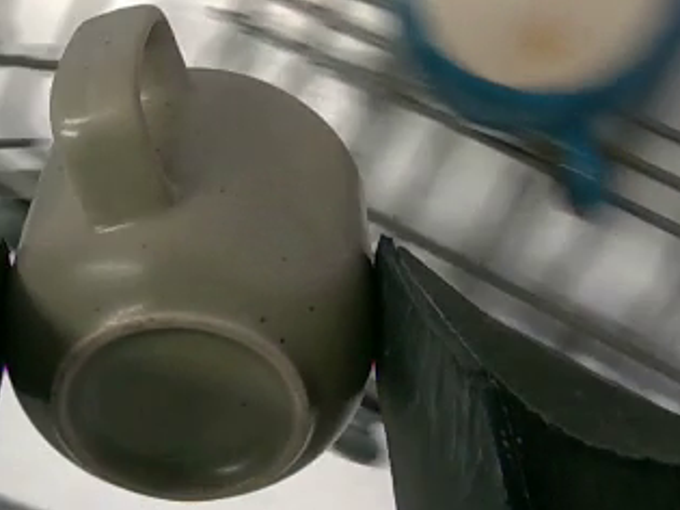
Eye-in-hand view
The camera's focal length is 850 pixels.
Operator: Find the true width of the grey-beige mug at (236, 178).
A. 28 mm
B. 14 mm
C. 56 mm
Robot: C.
